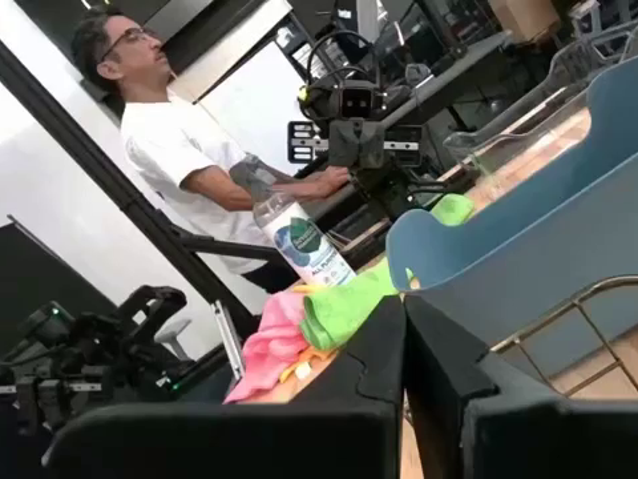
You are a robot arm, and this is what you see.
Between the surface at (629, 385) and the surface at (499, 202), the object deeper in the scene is the surface at (499, 202).
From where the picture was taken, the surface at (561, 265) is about 0.265 m away.
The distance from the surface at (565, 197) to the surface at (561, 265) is 0.170 m.
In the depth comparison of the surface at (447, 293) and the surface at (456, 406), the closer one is the surface at (456, 406).
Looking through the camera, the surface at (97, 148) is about 0.765 m away.
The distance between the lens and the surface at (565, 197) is 0.400 m.
